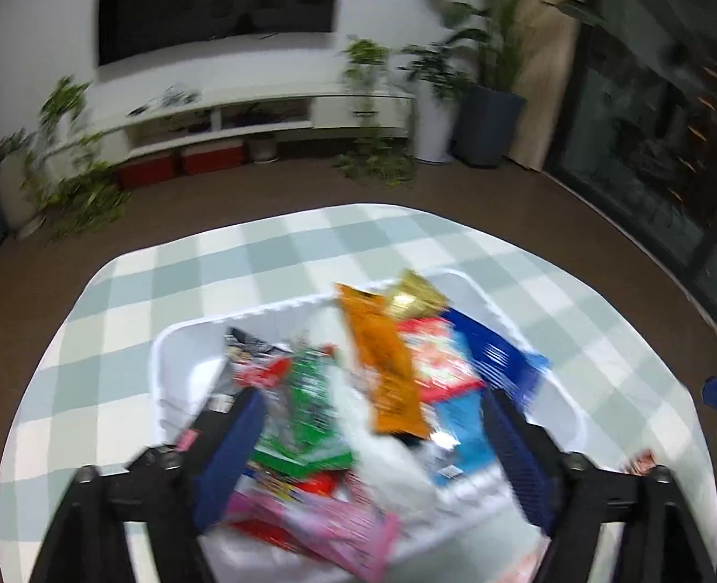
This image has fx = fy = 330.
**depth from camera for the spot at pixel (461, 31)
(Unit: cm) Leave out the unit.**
145.9

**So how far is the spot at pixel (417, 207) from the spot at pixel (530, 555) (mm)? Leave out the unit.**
1422

